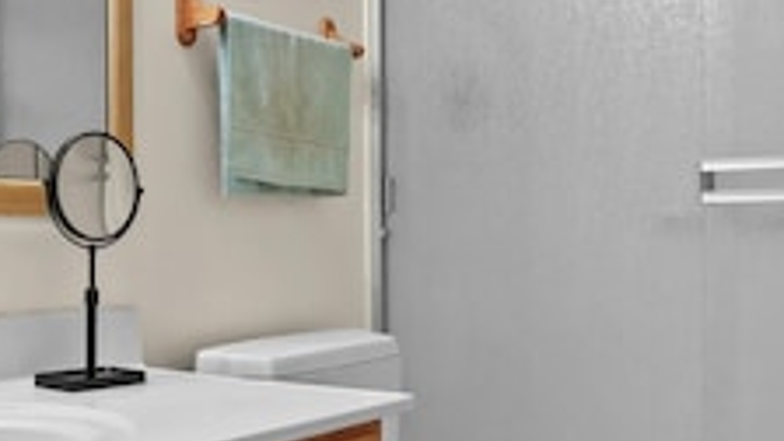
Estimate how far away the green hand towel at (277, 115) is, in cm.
220.5
